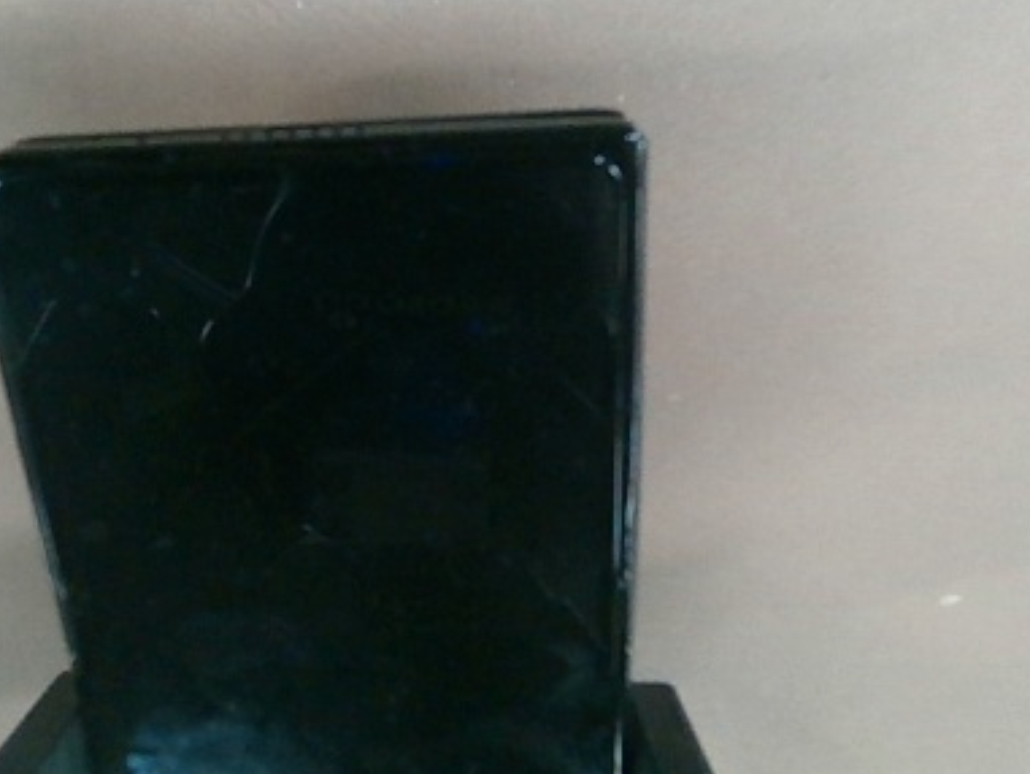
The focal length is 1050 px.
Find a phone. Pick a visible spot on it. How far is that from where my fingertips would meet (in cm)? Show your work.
Where the fingertips would meet: pixel (375, 718), depth ~ 16.4 cm
Phone: pixel (320, 361), depth ~ 11.6 cm
Forward = object depth - fingertip depth = 11.6 - 16.4 = -4.8 cm
Right of the fingertips ~ -0.3 cm
Down from the fingertips ~ -5.7 cm
Total distance = sqrt(forward**2 + right**2 + down**2) = sqrt((-4.8)**2 + (-0.3)**2 + (-5.7)**2) = 7.5 cm
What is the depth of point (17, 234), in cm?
11.1
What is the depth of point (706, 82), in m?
0.15
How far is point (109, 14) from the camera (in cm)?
14.1
